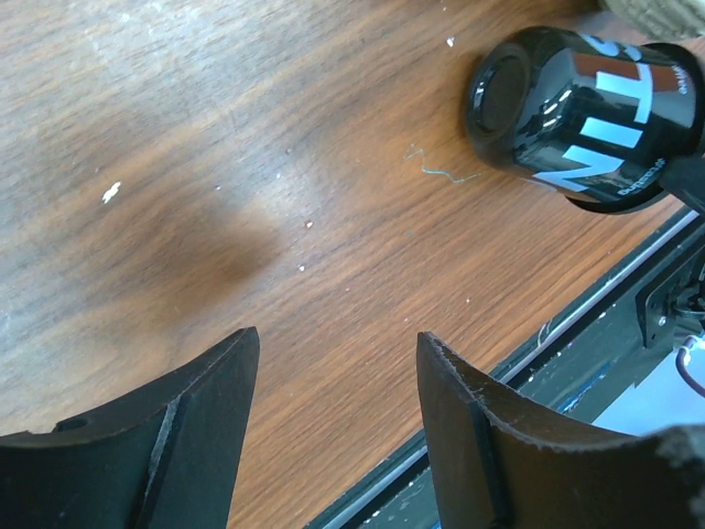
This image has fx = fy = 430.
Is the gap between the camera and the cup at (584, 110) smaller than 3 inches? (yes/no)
no
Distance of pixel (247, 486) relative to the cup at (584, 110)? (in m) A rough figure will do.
About 0.25 meters.
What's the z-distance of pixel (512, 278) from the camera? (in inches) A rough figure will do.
Approximately 12 inches.
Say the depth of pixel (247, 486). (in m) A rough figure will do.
That's 0.24 meters.
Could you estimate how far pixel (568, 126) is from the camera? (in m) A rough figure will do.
0.19 meters or so.
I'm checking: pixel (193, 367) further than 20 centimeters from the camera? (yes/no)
no
